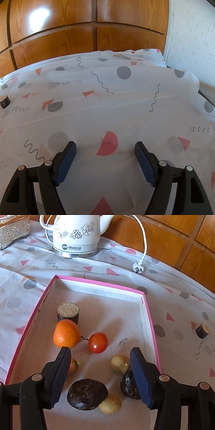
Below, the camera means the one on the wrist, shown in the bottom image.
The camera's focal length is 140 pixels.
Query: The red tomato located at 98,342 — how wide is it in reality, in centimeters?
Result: 2.8 cm
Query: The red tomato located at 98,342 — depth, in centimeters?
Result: 18.9 cm
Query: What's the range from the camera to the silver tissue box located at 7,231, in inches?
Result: 14.3 in
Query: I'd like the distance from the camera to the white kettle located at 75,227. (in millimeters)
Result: 330 mm
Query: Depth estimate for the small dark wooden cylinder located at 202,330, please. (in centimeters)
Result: 27.7 cm
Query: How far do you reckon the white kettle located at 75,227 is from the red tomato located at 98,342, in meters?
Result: 0.309 m
